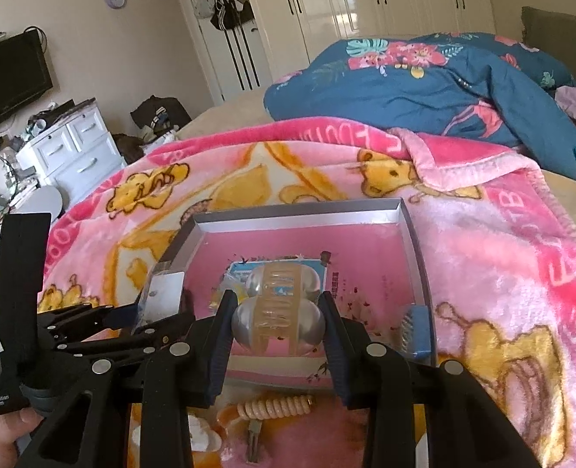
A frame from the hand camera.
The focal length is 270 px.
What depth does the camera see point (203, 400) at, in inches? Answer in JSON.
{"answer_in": 2.4}
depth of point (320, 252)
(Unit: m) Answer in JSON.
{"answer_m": 0.323}
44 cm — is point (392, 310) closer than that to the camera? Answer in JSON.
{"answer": true}
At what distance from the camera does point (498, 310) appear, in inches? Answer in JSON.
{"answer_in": 7.8}
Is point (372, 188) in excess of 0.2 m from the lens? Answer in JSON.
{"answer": true}
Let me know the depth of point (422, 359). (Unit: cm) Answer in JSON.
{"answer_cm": 17.1}
